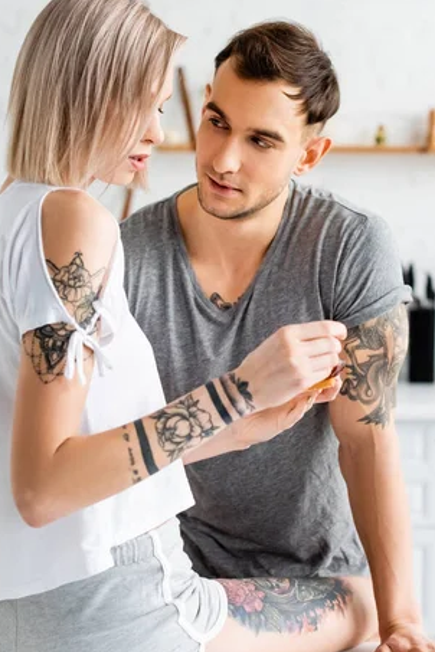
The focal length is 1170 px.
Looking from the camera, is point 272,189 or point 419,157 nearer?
point 272,189

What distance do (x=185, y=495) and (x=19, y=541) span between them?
243 mm

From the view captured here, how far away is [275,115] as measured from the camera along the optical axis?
204cm

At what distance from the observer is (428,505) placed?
3.46 meters

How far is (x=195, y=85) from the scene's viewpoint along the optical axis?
154 inches

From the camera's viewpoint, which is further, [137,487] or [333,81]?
[333,81]

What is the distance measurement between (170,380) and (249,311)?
19cm

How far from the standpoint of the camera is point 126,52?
1.44 m

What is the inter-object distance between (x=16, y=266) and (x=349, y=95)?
108 inches

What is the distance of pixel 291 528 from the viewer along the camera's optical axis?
208cm

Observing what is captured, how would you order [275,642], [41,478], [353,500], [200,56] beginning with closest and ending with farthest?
[41,478], [275,642], [353,500], [200,56]

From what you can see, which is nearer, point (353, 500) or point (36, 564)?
point (36, 564)

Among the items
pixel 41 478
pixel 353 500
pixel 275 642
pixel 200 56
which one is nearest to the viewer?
pixel 41 478

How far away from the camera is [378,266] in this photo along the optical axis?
2020 mm

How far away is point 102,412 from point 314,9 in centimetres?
270

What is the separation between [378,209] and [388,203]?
0.04m

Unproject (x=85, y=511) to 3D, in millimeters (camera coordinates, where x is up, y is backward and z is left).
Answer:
(-233, -1465, 165)

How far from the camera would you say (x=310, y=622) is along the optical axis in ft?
5.72

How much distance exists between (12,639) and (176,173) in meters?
2.62

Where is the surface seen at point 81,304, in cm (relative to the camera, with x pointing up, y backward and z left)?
(3, -137, 16)

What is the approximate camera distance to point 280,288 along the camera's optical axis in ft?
6.76

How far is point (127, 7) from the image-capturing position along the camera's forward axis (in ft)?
4.80

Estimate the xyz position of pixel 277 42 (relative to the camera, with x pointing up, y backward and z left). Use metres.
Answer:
(0.50, -2.05, -0.11)
